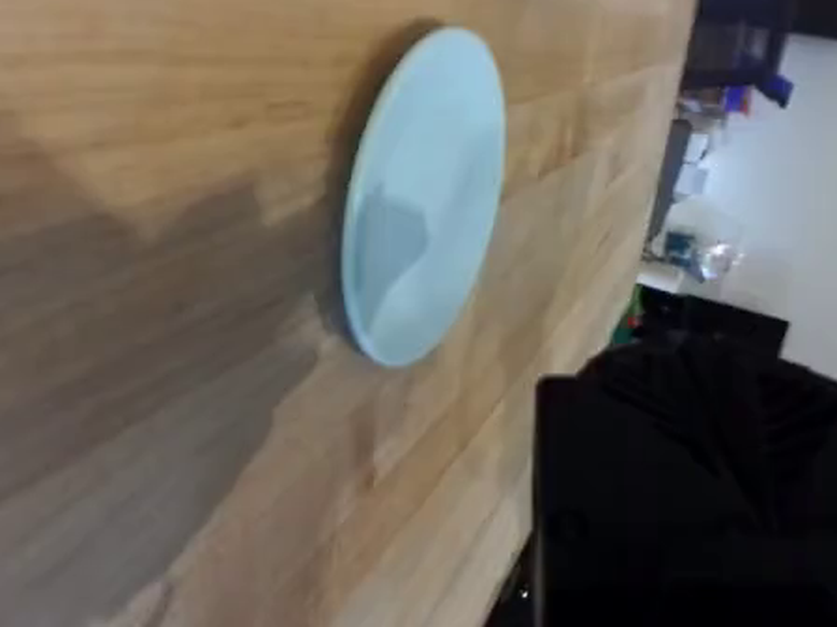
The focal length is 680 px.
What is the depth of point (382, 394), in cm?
24.8
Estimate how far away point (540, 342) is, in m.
0.477
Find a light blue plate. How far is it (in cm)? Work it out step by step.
Pixel: (425, 185)
Opposite edges: (384, 365), (462, 30)
Apparent span = sqrt((462 - 384)**2 + (365 - 30)**2) = 344 px
Real span ~ 11.0 cm
Depth = focal length * real span / apparent span = 680 * 11.0 / 344 = 21.7 cm
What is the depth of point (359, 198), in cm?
18.1
